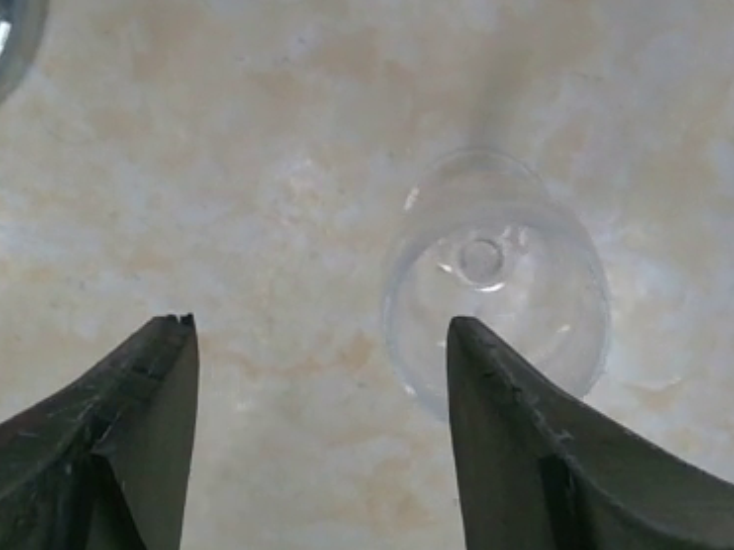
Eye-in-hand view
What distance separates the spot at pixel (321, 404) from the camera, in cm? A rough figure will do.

42 centimeters

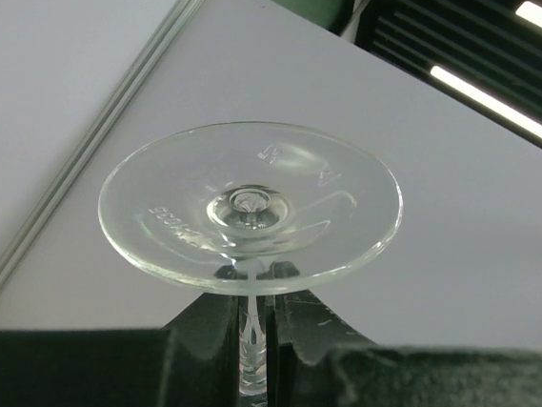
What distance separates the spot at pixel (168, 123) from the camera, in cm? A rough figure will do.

84 centimeters

